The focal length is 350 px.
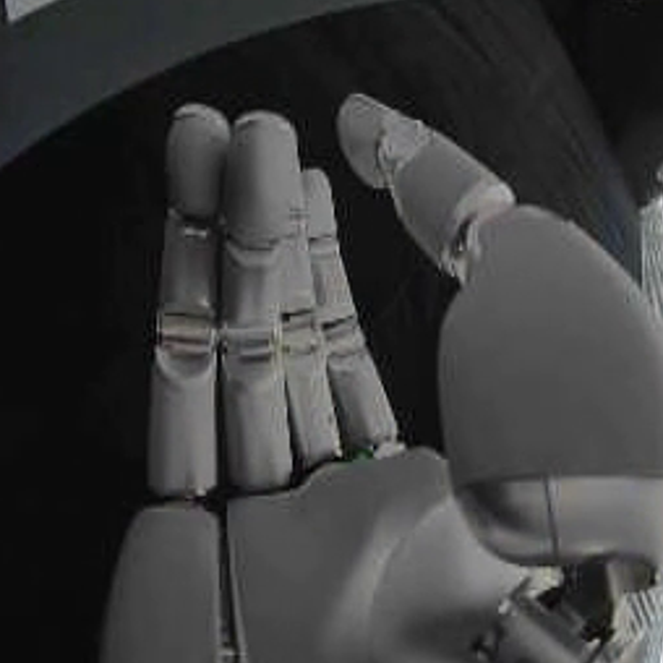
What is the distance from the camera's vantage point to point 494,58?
1161mm

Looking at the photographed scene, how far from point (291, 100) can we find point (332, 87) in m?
0.128

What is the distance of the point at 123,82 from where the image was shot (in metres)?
0.279

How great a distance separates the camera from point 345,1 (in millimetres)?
403

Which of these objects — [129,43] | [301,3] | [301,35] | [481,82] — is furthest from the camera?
[481,82]

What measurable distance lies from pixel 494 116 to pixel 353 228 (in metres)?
0.769

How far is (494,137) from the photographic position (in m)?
1.059

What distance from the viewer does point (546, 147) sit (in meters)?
1.238

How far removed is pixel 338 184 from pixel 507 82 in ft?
3.299

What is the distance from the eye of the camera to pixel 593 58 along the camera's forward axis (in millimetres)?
1511

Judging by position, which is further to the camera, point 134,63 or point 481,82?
point 481,82

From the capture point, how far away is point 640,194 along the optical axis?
183.1 centimetres

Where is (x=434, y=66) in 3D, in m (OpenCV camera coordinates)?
(0.320, -0.691, 0.973)

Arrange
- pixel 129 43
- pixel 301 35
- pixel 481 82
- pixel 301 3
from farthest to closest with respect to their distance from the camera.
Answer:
pixel 481 82, pixel 301 35, pixel 301 3, pixel 129 43

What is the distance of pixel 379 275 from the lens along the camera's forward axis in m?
0.768

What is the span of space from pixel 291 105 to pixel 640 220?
2582mm

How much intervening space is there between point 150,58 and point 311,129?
505mm

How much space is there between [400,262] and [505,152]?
0.644m

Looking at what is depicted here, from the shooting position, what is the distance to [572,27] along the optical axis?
1491 millimetres

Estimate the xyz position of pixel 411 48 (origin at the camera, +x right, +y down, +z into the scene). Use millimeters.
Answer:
(231, -714, 938)

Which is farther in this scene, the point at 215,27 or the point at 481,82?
the point at 481,82

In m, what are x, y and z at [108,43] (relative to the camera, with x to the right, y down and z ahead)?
(-0.197, -0.175, 0.225)
